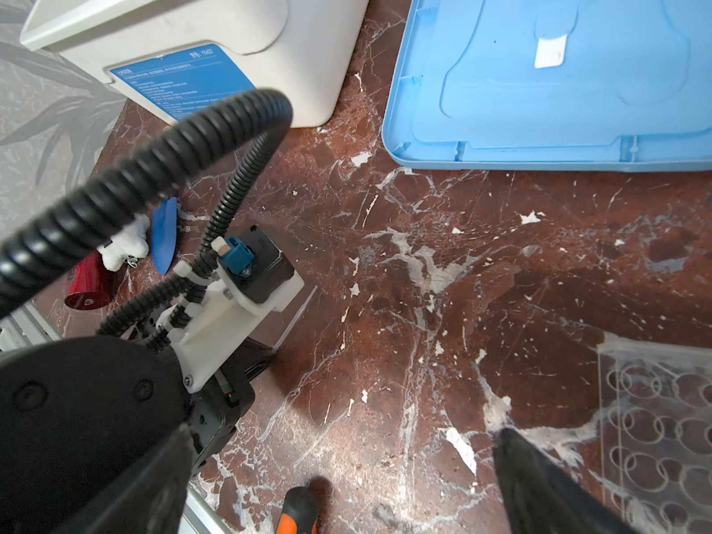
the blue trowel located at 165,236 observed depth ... 37.9 cm
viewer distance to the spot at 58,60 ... 50.7 cm
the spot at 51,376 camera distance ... 7.4 cm
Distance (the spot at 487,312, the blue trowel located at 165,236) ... 38.4 cm
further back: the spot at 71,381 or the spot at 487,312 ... the spot at 487,312
